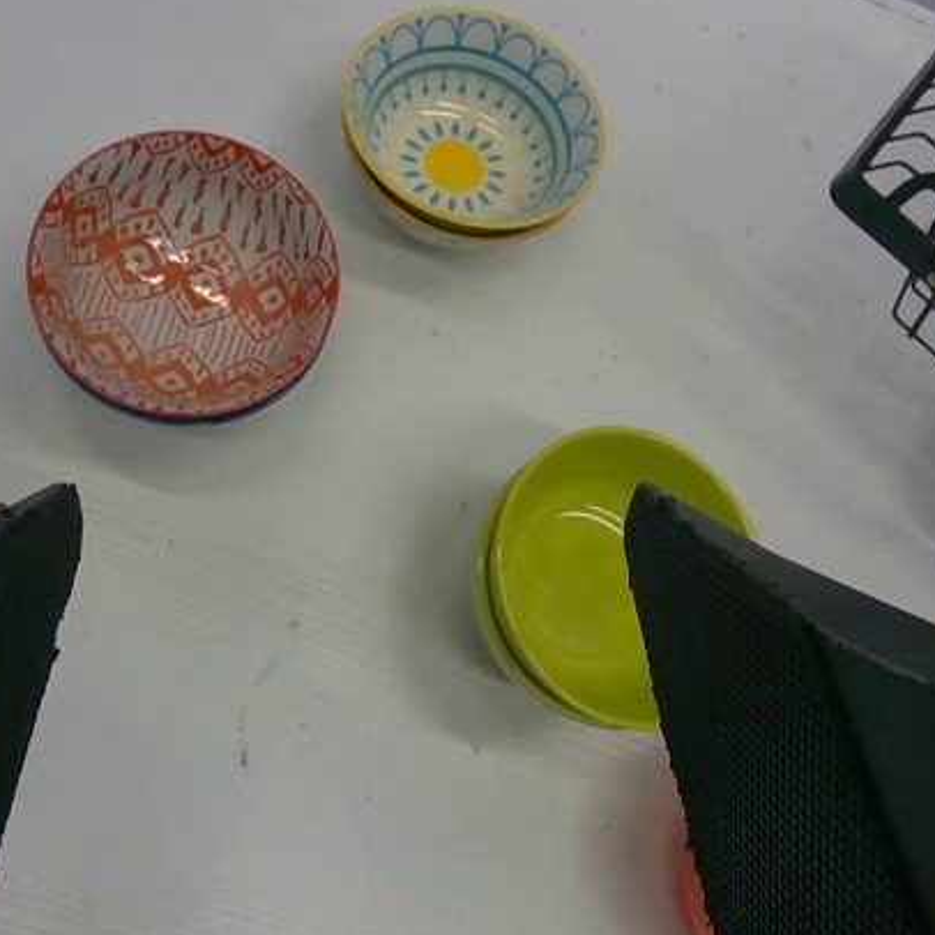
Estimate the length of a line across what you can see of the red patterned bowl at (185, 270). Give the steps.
Real size ≈ 11.6 cm
Edge pixels: (28, 276), (337, 276)
Size in the image = 337 - 28 = 309 px
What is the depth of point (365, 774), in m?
0.36
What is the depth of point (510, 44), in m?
0.44
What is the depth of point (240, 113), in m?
0.46
